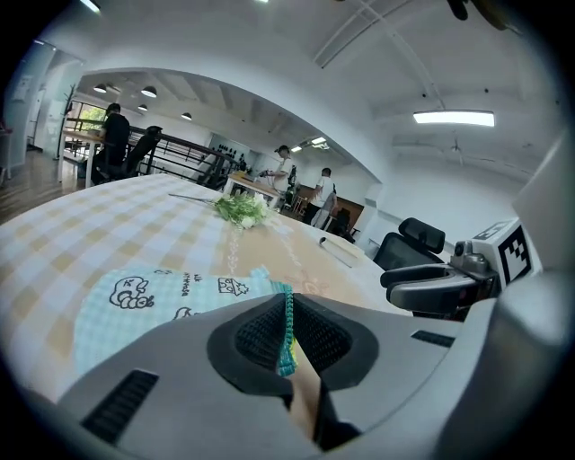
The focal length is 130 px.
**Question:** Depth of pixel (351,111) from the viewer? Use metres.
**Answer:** Roughly 2.269 metres from the viewpoint.

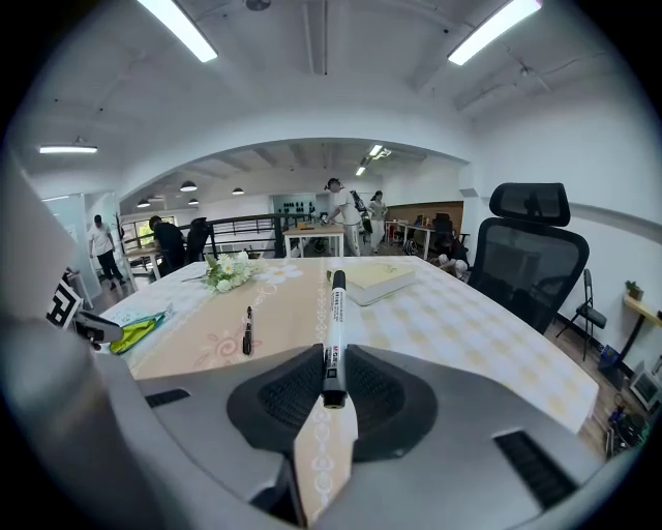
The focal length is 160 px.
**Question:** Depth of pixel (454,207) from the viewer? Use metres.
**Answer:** Roughly 2.960 metres from the viewpoint.

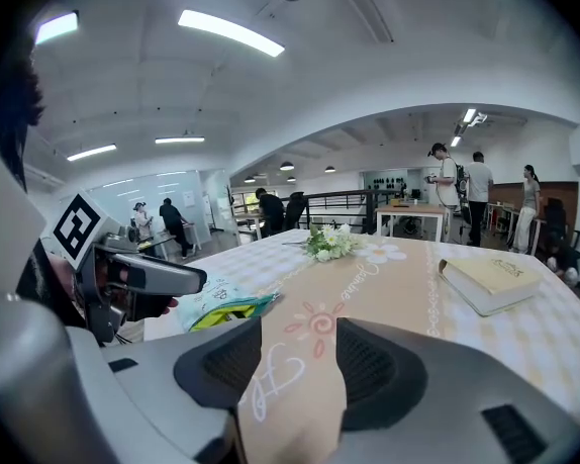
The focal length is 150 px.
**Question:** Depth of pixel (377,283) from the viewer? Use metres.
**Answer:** Roughly 0.286 metres from the viewpoint.

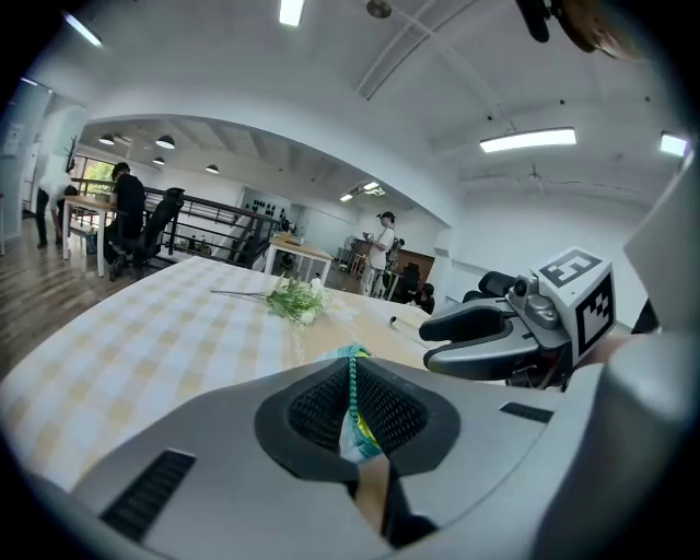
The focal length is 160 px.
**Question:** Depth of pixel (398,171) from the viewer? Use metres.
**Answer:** Roughly 2.652 metres from the viewpoint.

